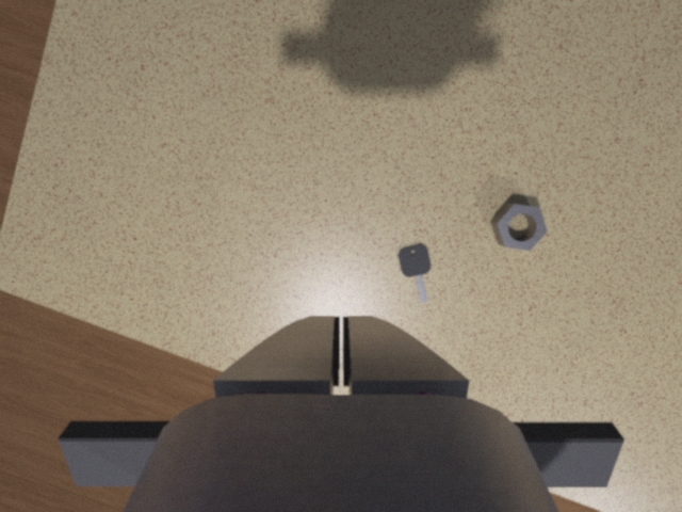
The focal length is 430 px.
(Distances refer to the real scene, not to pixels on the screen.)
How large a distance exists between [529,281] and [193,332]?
0.327 m

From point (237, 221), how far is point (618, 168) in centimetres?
35.0

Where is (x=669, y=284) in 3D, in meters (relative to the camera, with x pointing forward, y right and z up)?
(0.403, 0.306, -0.026)

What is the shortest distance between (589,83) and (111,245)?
46.0 cm

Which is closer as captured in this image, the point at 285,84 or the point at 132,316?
the point at 285,84

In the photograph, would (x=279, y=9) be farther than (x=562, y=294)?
No

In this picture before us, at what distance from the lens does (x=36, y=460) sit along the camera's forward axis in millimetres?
1468

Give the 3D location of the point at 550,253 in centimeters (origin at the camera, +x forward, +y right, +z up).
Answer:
(40.2, 19.4, 0.2)

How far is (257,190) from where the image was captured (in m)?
0.401

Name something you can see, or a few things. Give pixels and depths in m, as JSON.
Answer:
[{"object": "nut", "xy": [528, 236], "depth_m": 0.388}, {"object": "key", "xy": [416, 266], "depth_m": 0.405}]

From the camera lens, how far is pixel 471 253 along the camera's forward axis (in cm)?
40.4

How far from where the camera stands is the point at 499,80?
0.379m

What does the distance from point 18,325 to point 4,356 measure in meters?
0.121

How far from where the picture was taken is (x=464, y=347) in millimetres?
420

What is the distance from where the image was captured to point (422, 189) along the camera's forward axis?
1.300 ft

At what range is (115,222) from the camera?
411mm

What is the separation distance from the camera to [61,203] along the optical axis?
1.344 ft
